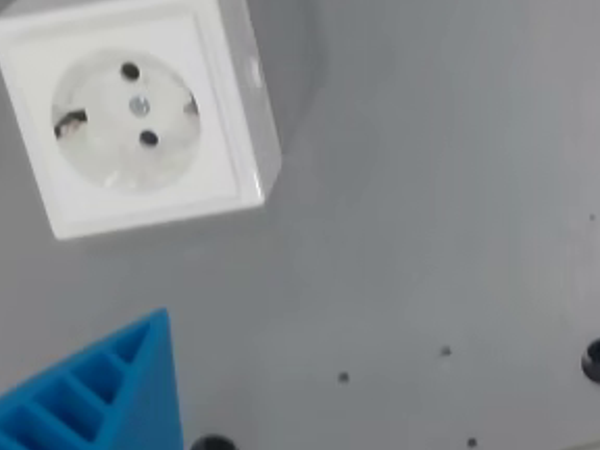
[request] What's the 3D distance the point at (323, 107) to the point at (571, 92) (millimetres)? No need to be exact.
[reply] They're about 77 millimeters apart.
[request] How far off is the point at (571, 92) from whoever took this picture (millimetres)? No need to be exact.
[reply] About 388 millimeters from the camera.
[request] Let me know the depth of the point at (159, 103). Measure in millimetres. No need to be exact.
[reply] About 362 millimeters from the camera.
